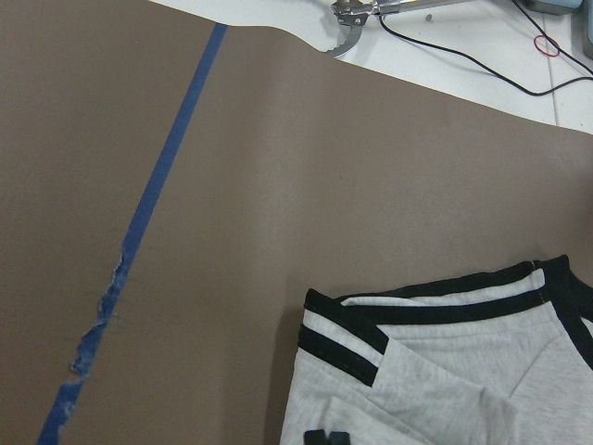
Query: Tell me the distance from the viewpoint to the spot at (380, 186).
a: 19.7 cm b: 31.9 cm
Result: b
Query: Say which is nearer to the lens: the spot at (307, 34) or the spot at (340, 303).
a: the spot at (307, 34) b: the spot at (340, 303)
Result: b
Query: Can you tell me which is farther away, the spot at (35, 247) or the spot at (98, 136)?
a: the spot at (35, 247) b: the spot at (98, 136)
Result: b
Query: Determine whether the spot at (388, 139) is located at a distance greater than 10 cm from the camera.
a: Yes b: No
Result: a
Query: what's the real distance the spot at (580, 363) to the spot at (98, 136)
a: 19.8 cm b: 35.7 cm
Result: b
Query: Depth estimate for the spot at (580, 363), please.
a: 19.0 cm b: 28.7 cm
Result: b
